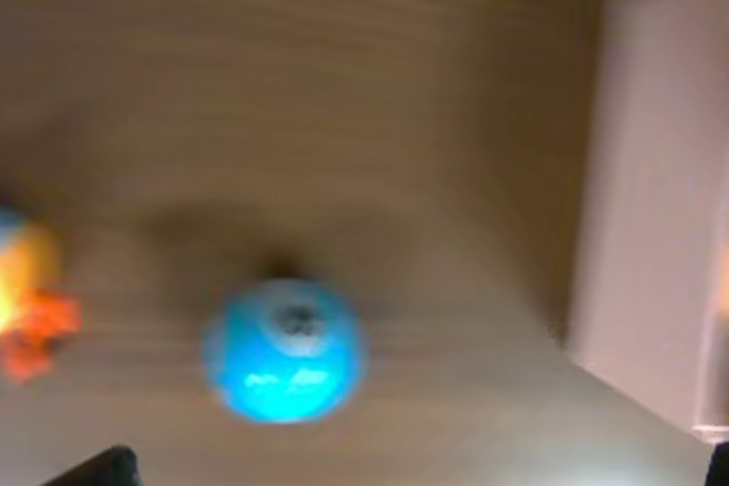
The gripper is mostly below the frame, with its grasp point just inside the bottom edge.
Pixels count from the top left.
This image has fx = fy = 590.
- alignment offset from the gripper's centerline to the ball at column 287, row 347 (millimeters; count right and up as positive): [-54, -52]
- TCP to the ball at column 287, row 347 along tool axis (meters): 0.116
